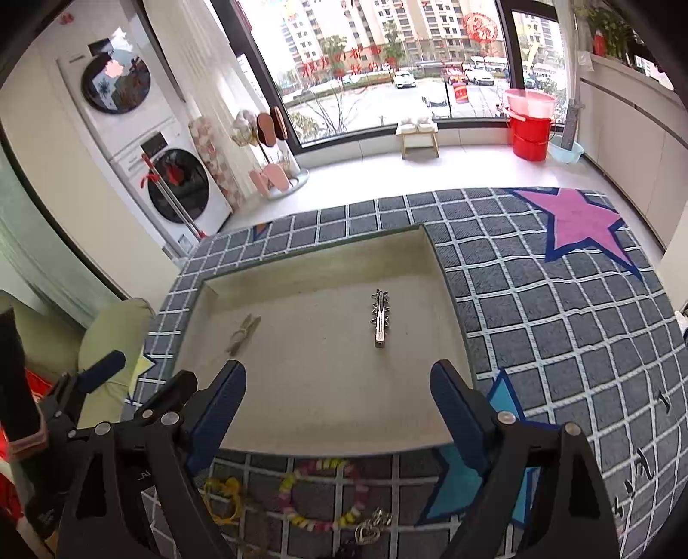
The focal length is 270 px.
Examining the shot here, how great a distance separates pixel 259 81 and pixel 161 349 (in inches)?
75.28

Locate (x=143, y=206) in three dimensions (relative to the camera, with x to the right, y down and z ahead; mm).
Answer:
(-1030, -462, 1073)

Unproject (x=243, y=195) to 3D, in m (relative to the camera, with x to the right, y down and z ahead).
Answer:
(-0.717, -0.746, 1.838)

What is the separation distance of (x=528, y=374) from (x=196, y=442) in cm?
22.8

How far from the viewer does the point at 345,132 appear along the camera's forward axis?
67.53 inches

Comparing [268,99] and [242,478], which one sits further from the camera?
[268,99]

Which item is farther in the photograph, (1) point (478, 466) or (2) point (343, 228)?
(2) point (343, 228)

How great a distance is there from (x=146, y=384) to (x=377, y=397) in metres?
0.321

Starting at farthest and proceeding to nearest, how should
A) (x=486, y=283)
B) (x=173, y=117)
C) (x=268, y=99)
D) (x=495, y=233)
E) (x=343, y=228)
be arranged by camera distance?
(x=268, y=99) → (x=173, y=117) → (x=343, y=228) → (x=495, y=233) → (x=486, y=283)

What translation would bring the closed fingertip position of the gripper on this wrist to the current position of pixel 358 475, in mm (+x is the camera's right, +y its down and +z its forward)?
(15, 100, 35)

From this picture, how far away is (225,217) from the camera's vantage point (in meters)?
1.720

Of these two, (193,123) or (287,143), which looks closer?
(193,123)

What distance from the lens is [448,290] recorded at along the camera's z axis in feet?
0.686

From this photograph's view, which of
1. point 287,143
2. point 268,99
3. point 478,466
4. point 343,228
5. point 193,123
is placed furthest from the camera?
point 287,143

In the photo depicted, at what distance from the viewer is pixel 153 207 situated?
113.0 cm

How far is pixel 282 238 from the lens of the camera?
384mm

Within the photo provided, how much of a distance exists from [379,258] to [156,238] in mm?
1404

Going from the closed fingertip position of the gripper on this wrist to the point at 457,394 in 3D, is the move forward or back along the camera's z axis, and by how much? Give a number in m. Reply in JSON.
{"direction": "back", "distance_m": 0.047}

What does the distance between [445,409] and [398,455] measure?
0.109 m

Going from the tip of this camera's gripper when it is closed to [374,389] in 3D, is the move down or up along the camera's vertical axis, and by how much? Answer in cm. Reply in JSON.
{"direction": "down", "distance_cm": 4.3}

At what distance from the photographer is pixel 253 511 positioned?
161mm

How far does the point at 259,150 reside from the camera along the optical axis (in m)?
1.655

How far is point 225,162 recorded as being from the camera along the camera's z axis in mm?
1605

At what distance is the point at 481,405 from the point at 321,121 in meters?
2.076

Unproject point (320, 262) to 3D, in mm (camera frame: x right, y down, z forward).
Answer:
(-18, -35, 297)

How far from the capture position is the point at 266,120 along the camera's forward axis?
1319 mm

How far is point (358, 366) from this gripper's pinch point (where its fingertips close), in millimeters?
99
